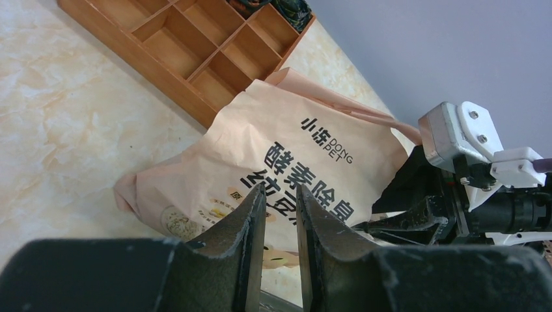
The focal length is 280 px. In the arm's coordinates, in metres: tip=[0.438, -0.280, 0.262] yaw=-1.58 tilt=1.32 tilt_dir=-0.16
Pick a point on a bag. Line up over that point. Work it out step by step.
Bag: pixel (290, 136)
Where the gripper would land: (177, 240)
Offset right in the image ≈ 0.039 m
Offset up in the image ≈ 0.067 m
Image right, in the arm's axes = (cos(yaw), sin(yaw)) = (cos(-1.58), sin(-1.58)) = (-0.009, -1.000)
Image up, in the arm's axes = (-sin(yaw), cos(yaw)) = (1.000, -0.009)
Move = offset right × image right + offset up × image up = 0.039 × (-0.009, -1.000) + 0.067 × (1.000, -0.009) = (0.067, -0.040) m
Goal = tip + move = (0.438, -0.280) + (0.067, -0.040) = (0.505, -0.320) m
Length of the move = √(0.067² + (-0.040)²) = 0.078 m
Lined up before moving (within 0.02 m)? 0.078 ≥ 0.02, so no
